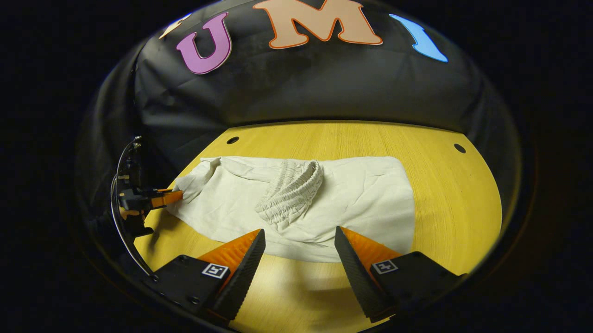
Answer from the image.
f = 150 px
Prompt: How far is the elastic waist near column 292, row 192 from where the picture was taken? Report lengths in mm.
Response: Roughly 211 mm

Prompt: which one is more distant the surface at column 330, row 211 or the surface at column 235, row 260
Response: The surface at column 330, row 211

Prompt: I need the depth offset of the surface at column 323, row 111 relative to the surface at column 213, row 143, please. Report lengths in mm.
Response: Roughly -78 mm

